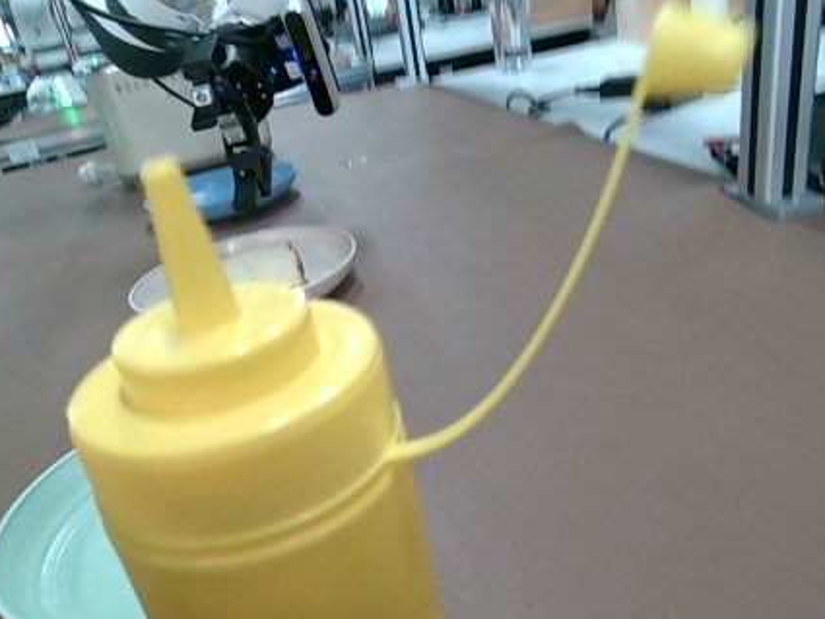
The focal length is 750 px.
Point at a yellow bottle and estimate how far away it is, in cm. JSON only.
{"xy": [237, 425], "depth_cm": 11.8}
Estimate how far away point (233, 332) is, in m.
0.125
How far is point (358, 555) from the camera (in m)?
0.133
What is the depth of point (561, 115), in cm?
107.2
